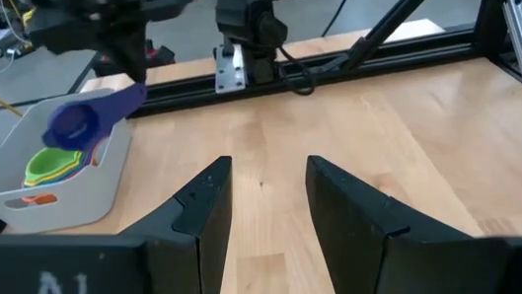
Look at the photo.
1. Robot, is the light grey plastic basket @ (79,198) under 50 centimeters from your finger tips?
Yes
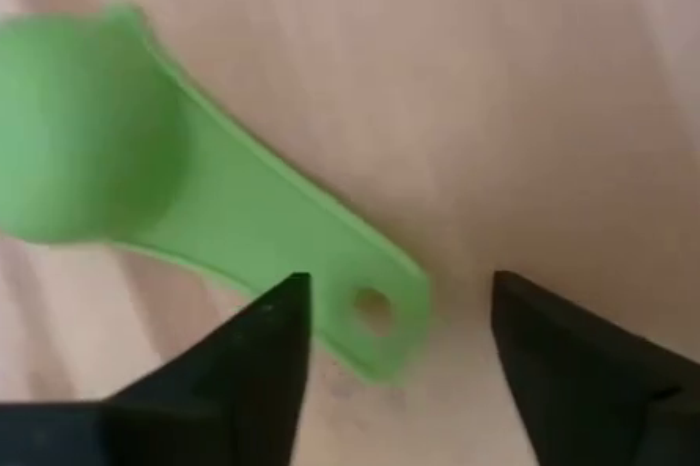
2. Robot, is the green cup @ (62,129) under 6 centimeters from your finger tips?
No
